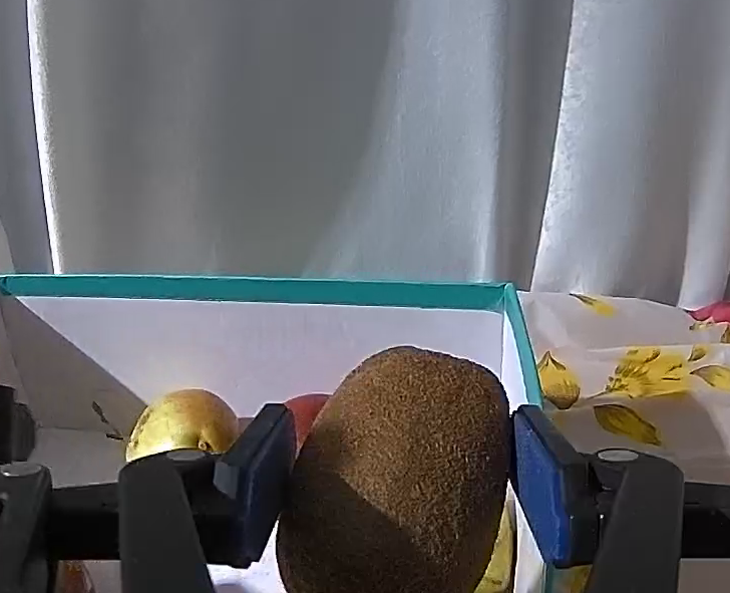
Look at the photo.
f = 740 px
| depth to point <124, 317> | 38.9 cm |
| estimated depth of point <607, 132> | 46.9 cm |
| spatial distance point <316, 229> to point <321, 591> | 41.2 cm |
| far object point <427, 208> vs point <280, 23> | Point <427, 208> |
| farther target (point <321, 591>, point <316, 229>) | Point <316, 229> |
